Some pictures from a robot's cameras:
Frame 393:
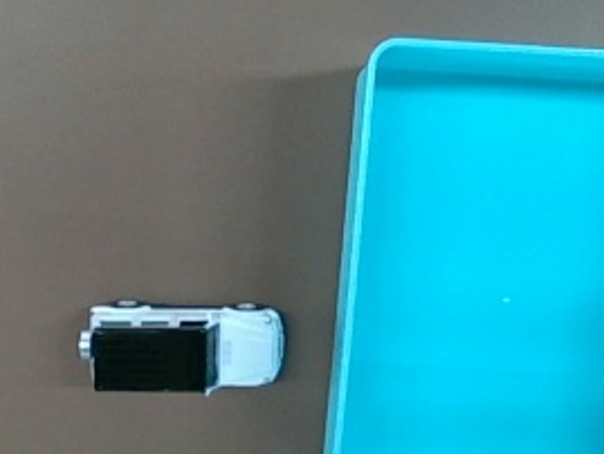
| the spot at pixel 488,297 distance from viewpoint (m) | 0.60 |
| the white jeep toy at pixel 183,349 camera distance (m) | 0.53 |
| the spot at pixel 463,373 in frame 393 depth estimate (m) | 0.61 |
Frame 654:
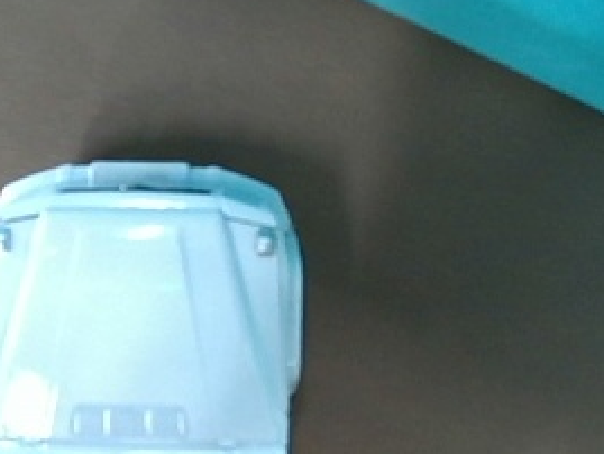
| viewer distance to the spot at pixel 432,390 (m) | 0.17 |
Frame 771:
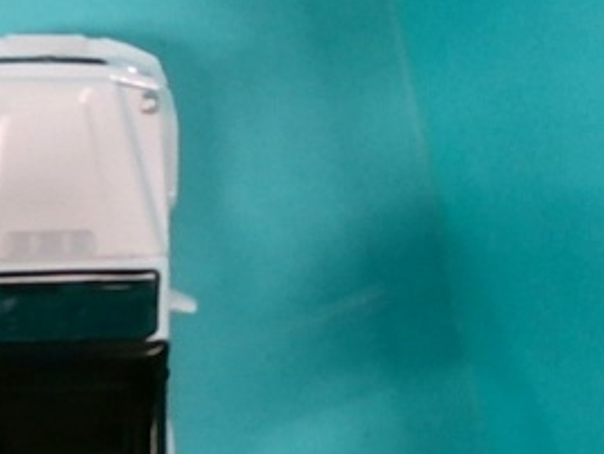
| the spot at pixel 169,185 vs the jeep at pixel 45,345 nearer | jeep at pixel 45,345 |
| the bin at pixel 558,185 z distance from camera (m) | 0.16 |
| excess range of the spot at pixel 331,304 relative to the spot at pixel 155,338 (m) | 0.07 |
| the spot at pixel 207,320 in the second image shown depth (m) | 0.13 |
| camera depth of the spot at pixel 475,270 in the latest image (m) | 0.21 |
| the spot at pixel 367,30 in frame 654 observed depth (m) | 0.16 |
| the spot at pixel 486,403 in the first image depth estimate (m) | 0.61 |
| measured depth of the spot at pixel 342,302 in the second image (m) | 0.16 |
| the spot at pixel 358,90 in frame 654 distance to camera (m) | 0.16 |
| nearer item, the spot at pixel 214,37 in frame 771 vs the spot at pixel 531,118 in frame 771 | spot at pixel 531,118 in frame 771 |
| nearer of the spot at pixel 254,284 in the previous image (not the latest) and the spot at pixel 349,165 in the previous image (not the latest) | spot at pixel 254,284 in the previous image (not the latest) |
